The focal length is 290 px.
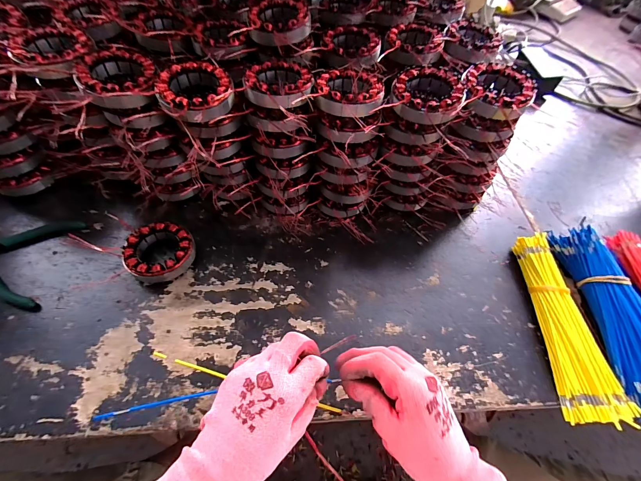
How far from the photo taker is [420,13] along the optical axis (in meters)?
0.542

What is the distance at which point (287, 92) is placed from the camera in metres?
0.344

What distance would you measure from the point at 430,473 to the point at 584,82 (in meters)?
1.013

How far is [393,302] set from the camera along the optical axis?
39.9cm

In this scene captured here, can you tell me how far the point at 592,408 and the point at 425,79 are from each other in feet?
1.415

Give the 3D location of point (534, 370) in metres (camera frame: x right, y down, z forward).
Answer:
(0.261, 0.159, 0.358)

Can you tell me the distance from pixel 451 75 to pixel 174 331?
1.559 feet

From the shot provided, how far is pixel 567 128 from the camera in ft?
2.172

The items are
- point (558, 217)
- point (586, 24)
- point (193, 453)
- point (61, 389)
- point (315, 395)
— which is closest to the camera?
point (193, 453)

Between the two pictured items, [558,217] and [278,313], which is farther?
[558,217]

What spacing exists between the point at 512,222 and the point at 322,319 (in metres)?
0.364

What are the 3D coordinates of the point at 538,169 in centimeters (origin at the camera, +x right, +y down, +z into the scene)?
(41.9, -13.7, 56.7)

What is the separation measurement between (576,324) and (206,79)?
560 mm

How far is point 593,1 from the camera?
113.1 centimetres

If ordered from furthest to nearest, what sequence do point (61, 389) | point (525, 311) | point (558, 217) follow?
1. point (558, 217)
2. point (525, 311)
3. point (61, 389)

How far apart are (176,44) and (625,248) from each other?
2.413 feet

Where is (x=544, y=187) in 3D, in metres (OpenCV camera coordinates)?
(0.414, -0.098, 0.544)

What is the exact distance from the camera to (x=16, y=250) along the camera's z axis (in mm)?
388

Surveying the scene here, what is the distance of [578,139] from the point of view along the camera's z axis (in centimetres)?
64.1

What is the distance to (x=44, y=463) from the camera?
2.290 feet

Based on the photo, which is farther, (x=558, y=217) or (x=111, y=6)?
(x=558, y=217)

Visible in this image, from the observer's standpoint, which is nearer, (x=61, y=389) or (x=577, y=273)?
(x=61, y=389)

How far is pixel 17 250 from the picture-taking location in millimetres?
389
